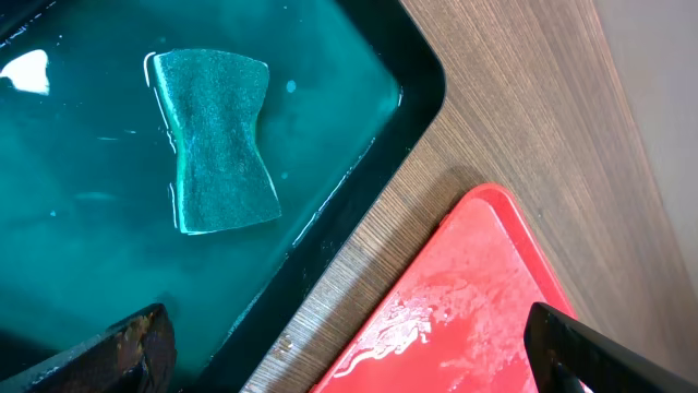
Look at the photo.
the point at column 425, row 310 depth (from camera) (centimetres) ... 30.2
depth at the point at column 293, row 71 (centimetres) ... 21.9
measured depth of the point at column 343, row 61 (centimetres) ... 23.5
